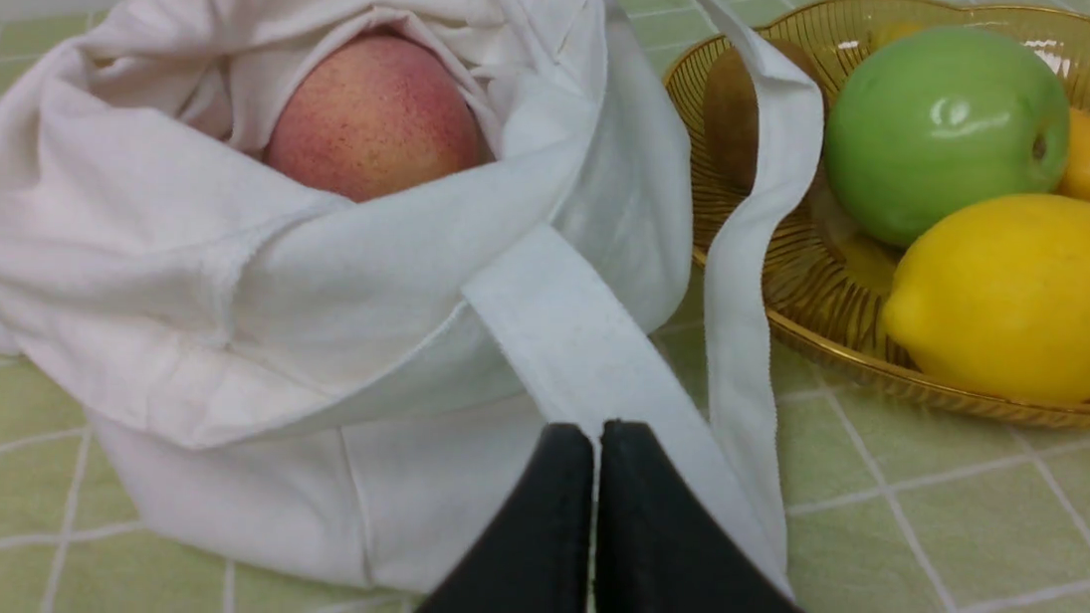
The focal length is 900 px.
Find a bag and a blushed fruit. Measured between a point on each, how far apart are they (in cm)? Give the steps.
Bag: pixel (235, 275), depth ≈ 17.9 cm
Blushed fruit: pixel (374, 115), depth ≈ 31.0 cm
Gap in the image plane ≈ 5.4 cm
Depth gap = 31.0 − 17.9 = 13.1 cm
Distance = √(gap in the image plane² + depth gap²) = √(5.4² + 13.1²) = 14.2 cm
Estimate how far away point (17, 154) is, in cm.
23.6
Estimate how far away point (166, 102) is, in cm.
27.6
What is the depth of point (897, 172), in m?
0.302
